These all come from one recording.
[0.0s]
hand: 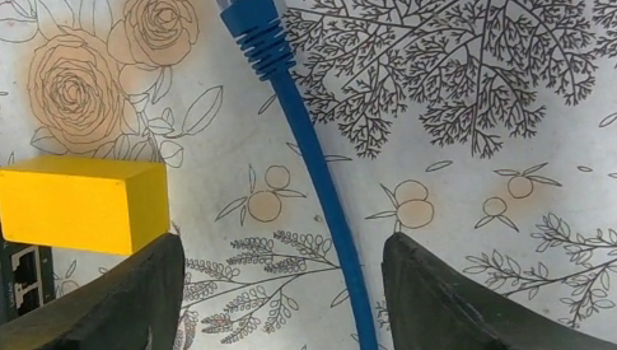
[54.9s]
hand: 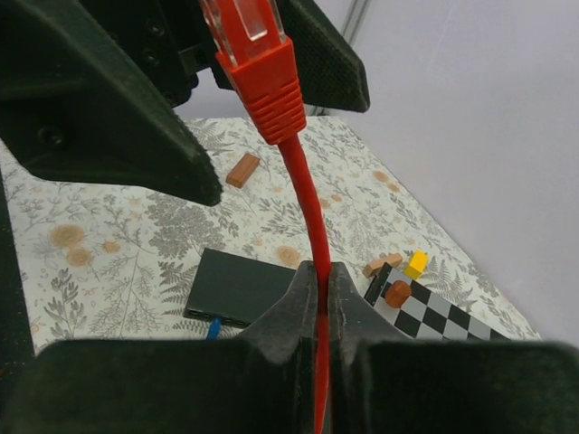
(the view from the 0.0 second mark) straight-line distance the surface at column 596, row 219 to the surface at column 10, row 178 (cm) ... 17.6
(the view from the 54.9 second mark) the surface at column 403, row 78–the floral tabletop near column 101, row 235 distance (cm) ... 64.0
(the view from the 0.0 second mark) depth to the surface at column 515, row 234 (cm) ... 16.0
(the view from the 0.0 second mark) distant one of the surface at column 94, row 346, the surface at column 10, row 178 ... surface at column 10, row 178
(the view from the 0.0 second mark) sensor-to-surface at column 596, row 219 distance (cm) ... 15.4
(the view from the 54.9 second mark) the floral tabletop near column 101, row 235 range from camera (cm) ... 55.2
